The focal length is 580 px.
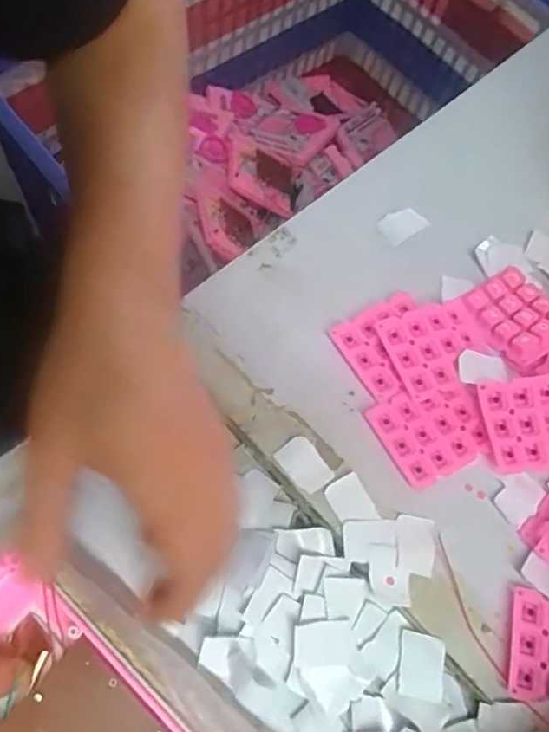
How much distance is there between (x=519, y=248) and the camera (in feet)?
1.309

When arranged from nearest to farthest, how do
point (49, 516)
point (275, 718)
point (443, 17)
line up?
point (49, 516), point (275, 718), point (443, 17)

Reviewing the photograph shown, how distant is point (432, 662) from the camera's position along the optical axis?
11.45 inches

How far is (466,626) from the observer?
299 mm

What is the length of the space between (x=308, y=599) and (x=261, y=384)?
116 millimetres

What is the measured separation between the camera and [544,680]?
11.29 inches

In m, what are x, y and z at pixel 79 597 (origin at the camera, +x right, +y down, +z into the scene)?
(-0.088, 0.104, 0.253)

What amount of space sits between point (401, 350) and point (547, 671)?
0.171 meters

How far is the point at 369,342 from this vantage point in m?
0.344

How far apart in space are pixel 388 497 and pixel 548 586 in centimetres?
8.7

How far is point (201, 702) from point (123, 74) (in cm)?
29.9

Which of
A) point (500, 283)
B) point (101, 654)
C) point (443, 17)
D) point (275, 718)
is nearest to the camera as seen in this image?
point (101, 654)

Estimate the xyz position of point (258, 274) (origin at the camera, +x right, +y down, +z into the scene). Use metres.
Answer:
(-0.011, -0.056, 0.362)

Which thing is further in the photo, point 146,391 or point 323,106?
point 323,106

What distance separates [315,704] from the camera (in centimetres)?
28.2

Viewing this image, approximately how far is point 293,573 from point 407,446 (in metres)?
0.091

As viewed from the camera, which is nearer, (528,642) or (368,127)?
(528,642)

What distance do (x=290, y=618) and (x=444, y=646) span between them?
75 mm

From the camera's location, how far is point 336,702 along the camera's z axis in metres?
0.284

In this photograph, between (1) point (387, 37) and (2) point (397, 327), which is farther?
(1) point (387, 37)

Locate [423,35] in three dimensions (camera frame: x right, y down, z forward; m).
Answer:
(0.269, -0.609, 1.119)

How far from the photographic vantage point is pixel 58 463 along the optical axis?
21.9 cm

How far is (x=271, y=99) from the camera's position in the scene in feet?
3.895
